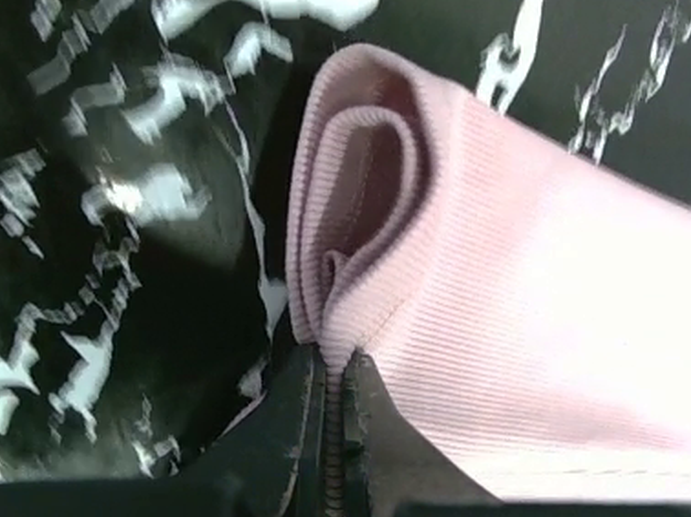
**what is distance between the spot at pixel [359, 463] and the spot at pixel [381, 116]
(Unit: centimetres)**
About 7.8cm

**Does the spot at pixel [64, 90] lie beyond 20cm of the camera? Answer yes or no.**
No

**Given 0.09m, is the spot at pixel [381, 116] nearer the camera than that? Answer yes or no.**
No

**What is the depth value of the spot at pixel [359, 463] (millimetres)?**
About 87mm

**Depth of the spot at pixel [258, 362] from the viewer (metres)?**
About 0.159m

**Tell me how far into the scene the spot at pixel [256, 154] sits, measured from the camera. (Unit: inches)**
About 5.8in

